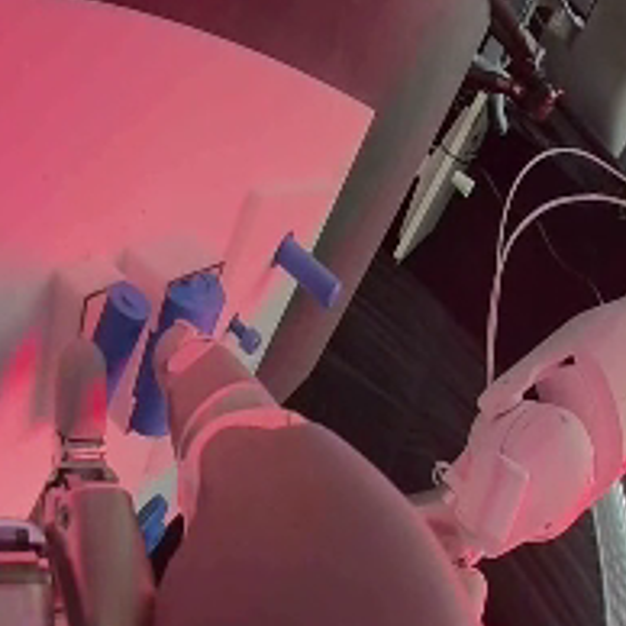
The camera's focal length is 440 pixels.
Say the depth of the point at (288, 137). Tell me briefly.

Its depth is about 229 mm.

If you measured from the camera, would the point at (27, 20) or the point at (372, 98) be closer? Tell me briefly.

That's the point at (27, 20).

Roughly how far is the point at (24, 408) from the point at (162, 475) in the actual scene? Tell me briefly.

Looks like 211 mm.

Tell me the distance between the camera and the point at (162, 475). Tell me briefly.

Its depth is about 323 mm.

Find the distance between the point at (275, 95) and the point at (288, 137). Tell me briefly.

That's roughly 33 mm.

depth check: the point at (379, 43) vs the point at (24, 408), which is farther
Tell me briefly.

It would be the point at (379, 43).

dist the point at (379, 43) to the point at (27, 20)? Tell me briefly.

Looks like 253 mm.

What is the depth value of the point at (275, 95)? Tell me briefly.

Estimated at 197 mm.

